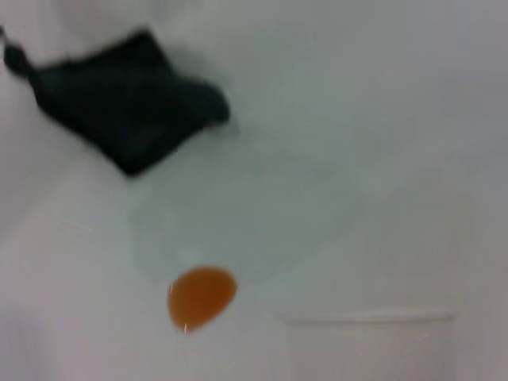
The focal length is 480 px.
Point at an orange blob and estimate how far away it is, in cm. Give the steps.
Position in the image: (203, 291)
Opposite edges: (170, 314), (231, 275)
Apparent size = √((231 − 170)² + (314 − 275)²) = 72 px
Actual size ≈ 4.0 cm
Depth = focal length × actual size ÷ apparent size = 480 × 4.0 ÷ 72 = 26.7 cm
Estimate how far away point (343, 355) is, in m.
0.26
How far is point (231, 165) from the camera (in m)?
0.32
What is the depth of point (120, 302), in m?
0.27
